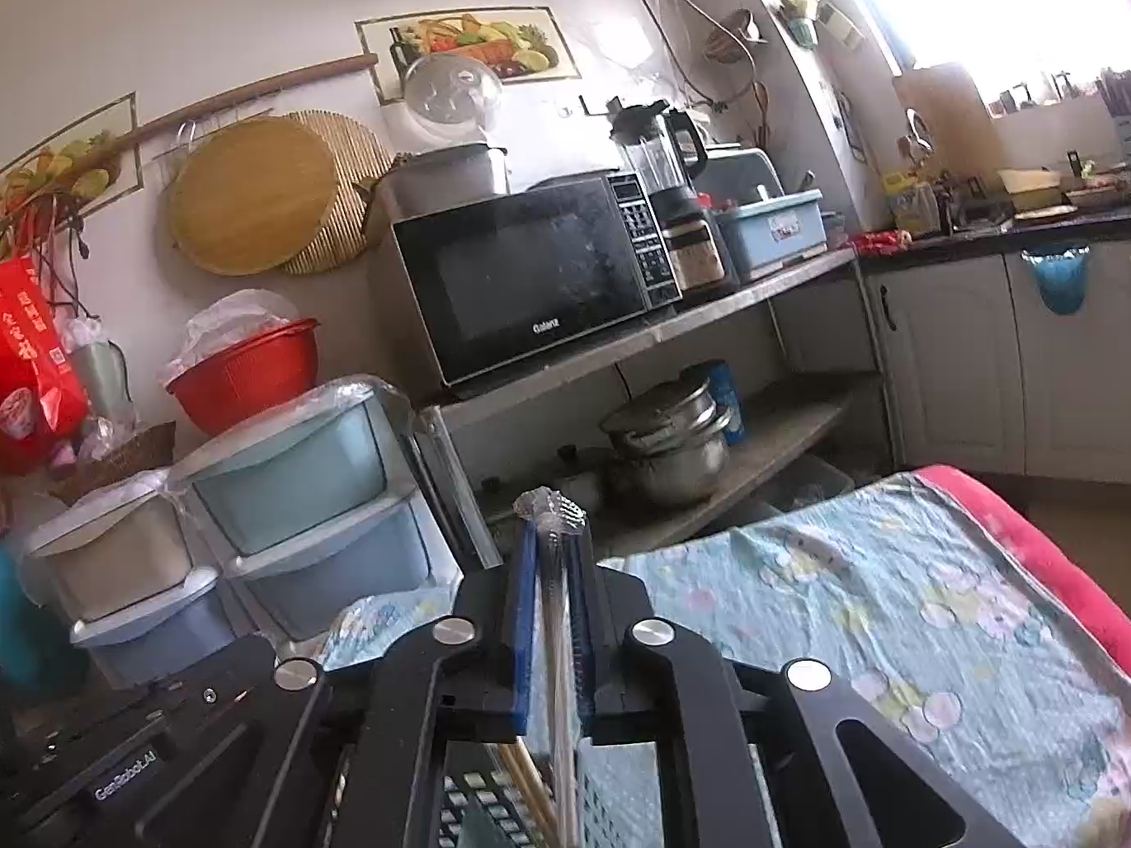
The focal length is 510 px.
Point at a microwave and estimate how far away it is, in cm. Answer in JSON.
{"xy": [478, 288], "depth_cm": 74.2}
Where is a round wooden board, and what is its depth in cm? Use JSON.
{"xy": [248, 198], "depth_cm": 85.4}
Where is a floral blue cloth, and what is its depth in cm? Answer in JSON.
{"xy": [885, 581], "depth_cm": 34.1}
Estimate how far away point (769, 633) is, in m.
0.355
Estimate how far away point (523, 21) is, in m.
1.149
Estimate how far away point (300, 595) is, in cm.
65.5
